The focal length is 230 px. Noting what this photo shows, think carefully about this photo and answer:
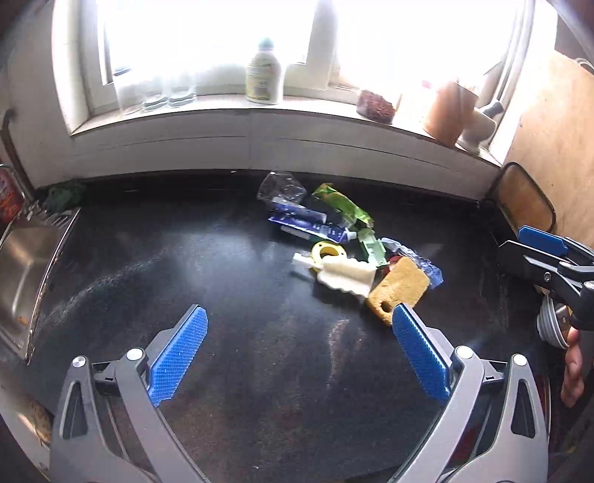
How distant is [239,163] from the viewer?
1.407 ft

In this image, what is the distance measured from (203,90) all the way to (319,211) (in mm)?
349

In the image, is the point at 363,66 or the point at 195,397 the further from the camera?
the point at 363,66

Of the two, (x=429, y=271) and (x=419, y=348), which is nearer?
(x=419, y=348)

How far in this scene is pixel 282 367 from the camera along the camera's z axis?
0.263 meters

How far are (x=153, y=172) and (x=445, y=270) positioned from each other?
2.136ft

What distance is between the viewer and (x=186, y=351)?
0.086m

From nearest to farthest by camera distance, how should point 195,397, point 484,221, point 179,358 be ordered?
point 179,358, point 195,397, point 484,221

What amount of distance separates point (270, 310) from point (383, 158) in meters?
0.364

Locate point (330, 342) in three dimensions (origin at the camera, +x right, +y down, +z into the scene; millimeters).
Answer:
(46, 139, 291)

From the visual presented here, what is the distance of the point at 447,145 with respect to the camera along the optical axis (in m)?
0.391

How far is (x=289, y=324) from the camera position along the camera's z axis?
0.993 feet

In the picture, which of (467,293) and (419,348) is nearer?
(419,348)

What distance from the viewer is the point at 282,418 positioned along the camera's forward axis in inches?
8.67

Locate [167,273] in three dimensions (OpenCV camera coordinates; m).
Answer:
(-0.206, 0.051, 0.323)

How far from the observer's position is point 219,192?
1.477 feet

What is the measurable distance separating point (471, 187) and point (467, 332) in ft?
1.299

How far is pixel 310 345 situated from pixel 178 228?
0.300 m

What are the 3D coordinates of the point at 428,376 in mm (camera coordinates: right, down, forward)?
(52, 53, 67)

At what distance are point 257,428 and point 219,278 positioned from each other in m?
0.224

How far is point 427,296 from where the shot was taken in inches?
13.89

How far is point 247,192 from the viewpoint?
45.7 centimetres

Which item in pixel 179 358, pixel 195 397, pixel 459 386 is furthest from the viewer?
pixel 195 397
